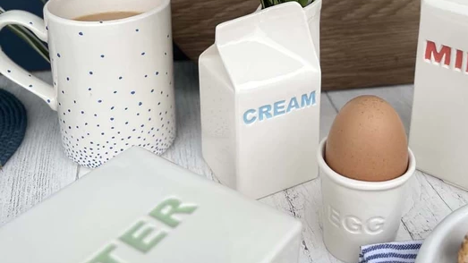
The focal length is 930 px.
> For this image, determine the depth of the brown egg. Use centimetres.
It's about 47.1 centimeters away.
> Depth to the ceramic egg cup, please. Use centimetres.
The camera is 48.2 centimeters from the ceramic egg cup.
> The ceramic egg cup seen at (360, 208) and the brown egg seen at (368, 140): distance? Use centimetres.
3.8 centimeters or so.
> What depth does the camera see point (466, 30) at? Use centimetres.
Point (466, 30) sits about 52.2 centimeters away.
